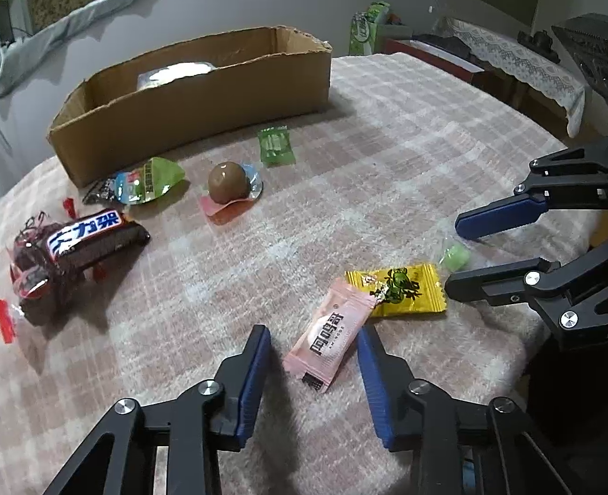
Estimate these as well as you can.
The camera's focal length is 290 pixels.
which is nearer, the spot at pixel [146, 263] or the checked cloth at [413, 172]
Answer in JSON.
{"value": "spot at pixel [146, 263]"}
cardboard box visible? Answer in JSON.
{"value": true}
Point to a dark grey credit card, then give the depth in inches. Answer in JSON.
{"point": null, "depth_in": null}
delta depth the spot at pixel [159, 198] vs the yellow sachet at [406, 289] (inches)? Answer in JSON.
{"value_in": 2.1}
